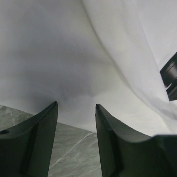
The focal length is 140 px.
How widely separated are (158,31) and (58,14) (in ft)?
0.338

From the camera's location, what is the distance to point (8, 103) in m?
0.135

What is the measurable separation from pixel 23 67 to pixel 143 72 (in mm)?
132

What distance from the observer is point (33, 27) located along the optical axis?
0.104m

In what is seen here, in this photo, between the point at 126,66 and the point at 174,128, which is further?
the point at 174,128

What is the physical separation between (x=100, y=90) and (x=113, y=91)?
19 mm

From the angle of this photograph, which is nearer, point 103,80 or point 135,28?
point 135,28

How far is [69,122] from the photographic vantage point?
0.185 meters

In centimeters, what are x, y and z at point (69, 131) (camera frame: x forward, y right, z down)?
(19.9, -2.6, 6.0)

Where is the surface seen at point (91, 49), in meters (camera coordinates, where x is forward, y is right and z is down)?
(0.134, 0.003, -0.036)

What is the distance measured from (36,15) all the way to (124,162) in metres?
0.105

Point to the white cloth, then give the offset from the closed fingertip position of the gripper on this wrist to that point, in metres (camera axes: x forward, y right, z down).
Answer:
(56,56), offset (-0.024, -0.015, -0.047)

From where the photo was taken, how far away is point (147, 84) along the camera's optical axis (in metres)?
0.190

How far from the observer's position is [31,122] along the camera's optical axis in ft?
0.299

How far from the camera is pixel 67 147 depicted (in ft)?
0.727

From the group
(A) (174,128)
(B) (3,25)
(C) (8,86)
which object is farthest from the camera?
(A) (174,128)

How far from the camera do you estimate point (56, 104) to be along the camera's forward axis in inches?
5.68

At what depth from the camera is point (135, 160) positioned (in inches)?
1.90
